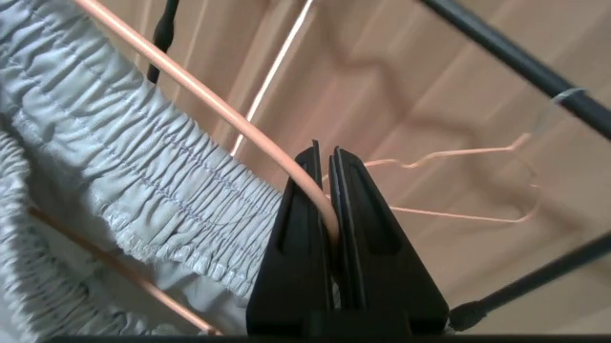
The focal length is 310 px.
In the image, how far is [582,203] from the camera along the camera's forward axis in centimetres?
53.1

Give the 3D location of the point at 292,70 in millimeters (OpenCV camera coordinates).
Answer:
(-21, -217, 661)

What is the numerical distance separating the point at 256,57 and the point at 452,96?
1.338 feet

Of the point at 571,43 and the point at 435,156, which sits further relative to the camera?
the point at 435,156

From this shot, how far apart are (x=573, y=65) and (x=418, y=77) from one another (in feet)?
0.708

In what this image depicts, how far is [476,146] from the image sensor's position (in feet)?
1.853

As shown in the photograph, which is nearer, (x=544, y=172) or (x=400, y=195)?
(x=544, y=172)

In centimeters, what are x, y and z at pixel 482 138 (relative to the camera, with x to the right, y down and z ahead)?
(32.2, -6.1, 55.5)

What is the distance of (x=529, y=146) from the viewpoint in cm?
52.7

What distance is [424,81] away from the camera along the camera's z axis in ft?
1.807

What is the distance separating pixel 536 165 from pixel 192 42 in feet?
2.572

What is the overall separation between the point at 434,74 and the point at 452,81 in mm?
31

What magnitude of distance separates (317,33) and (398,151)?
0.284 metres

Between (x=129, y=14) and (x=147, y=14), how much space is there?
0.246 ft

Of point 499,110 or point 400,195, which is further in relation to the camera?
point 400,195

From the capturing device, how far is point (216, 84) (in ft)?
2.539

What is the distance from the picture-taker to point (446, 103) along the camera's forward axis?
1.806 feet

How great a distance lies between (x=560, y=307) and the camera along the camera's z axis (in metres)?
0.647

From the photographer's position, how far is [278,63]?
673mm

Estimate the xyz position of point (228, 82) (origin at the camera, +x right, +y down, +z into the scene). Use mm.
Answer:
(-177, -216, 748)

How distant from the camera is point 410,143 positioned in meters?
0.619
